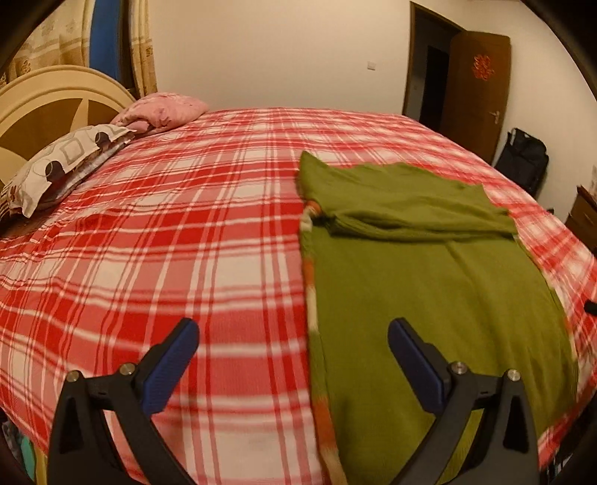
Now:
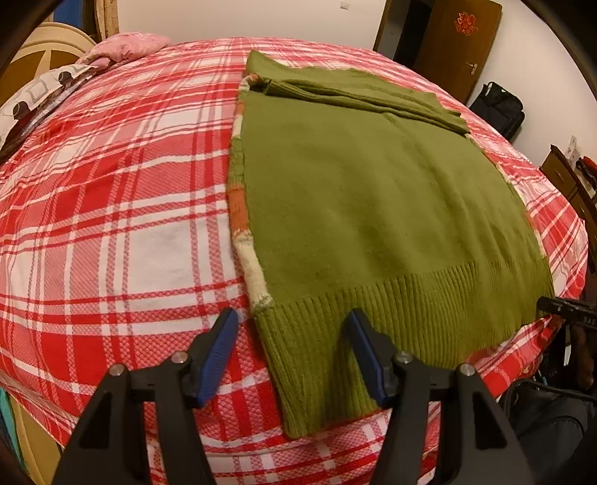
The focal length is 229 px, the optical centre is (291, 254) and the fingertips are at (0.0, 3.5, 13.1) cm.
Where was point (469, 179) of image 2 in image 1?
[519, 311]
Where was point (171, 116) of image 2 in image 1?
[228, 263]
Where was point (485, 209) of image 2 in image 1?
[528, 344]
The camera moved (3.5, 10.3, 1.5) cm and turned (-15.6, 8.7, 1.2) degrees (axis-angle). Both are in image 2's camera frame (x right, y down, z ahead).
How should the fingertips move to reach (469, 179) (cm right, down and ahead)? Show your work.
Same point in image 1: (519, 311)
Lens distortion: too large to triangulate
Depth ~ 19.8 cm
Right of the camera ~ 21.0 cm
Down from the camera ~ -8.8 cm
Offset = (right, down, depth) - fingertips = (21.0, -8.8, 19.8) - (0.0, 3.5, 13.1) = (21.0, -12.3, 6.7) cm
Would the fingertips close on that exact spot? no
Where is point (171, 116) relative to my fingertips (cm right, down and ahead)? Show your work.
Same point in image 1: (228, 263)
Lens distortion: too large to triangulate
Depth ~ 19.2 cm
Right of the camera ~ -13.3 cm
Down from the camera ~ -15.2 cm
Offset = (right, down, depth) - fingertips = (-13.3, -15.2, 19.2) - (0.0, 3.5, 13.1) = (-13.3, -18.7, 6.1) cm
Would the fingertips close on that exact spot? no
